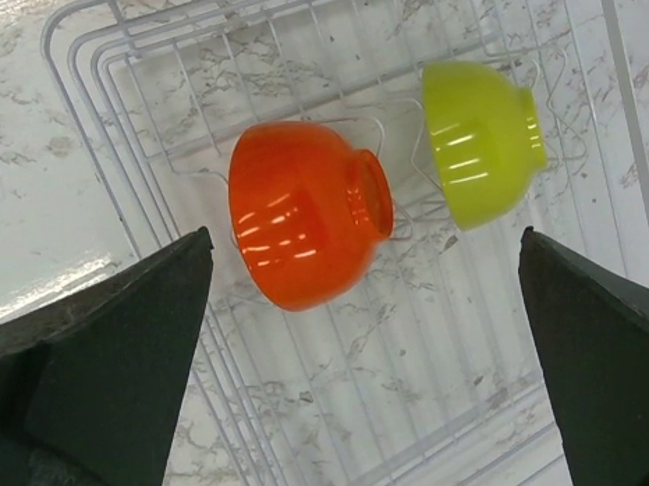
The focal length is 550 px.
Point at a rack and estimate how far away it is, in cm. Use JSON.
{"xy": [109, 73], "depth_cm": 33.7}
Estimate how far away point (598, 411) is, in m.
0.100
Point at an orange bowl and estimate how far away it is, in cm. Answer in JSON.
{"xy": [304, 212], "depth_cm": 27.4}
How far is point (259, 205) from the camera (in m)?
0.270
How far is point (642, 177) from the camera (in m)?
0.511
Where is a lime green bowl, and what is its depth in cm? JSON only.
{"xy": [485, 139], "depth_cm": 31.5}
